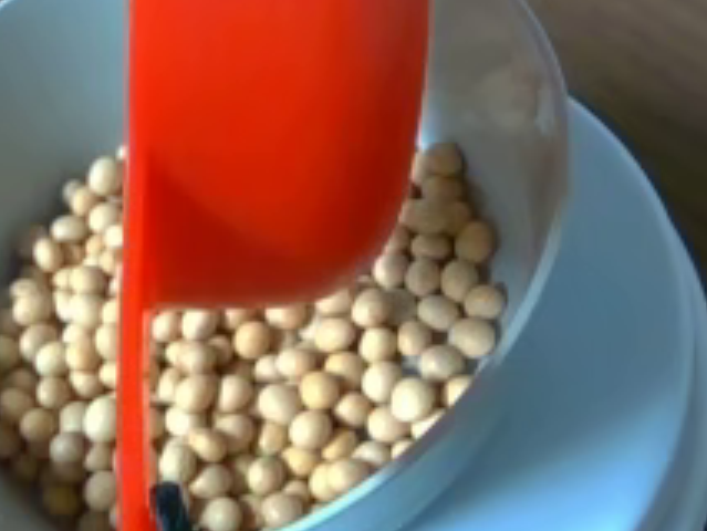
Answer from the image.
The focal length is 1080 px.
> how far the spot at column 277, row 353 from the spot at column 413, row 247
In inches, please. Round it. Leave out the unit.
1
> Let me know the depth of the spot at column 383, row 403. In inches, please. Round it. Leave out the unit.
7
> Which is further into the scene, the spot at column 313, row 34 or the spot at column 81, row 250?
spot at column 81, row 250
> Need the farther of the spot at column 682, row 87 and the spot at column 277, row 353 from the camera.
spot at column 682, row 87
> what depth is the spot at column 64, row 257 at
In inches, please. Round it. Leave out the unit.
8
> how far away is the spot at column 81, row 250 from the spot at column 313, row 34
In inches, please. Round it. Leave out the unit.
4
